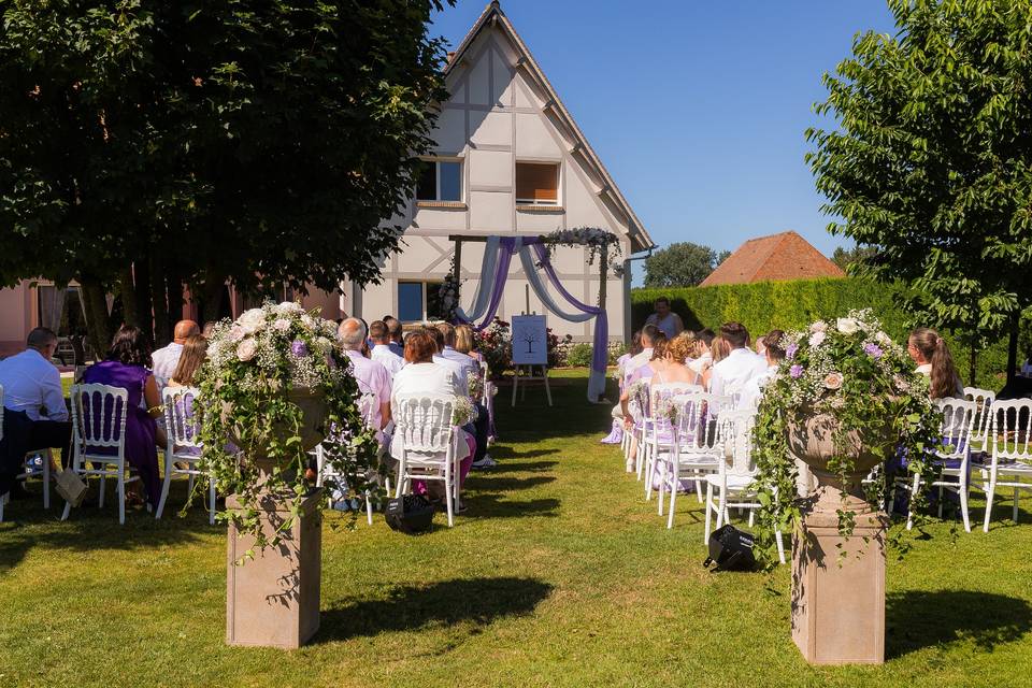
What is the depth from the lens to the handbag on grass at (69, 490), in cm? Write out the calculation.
Opposite edges: (57, 473), (79, 504)
Actual size across the view ≈ 29.1 cm
Size in the image = √((79 − 57)² + (504 − 473)²) = 38 px
Focal length ≈ 950 px
Depth = focal length × actual size / size in the image = 950 × 29.1 / 38 = 727.5 cm
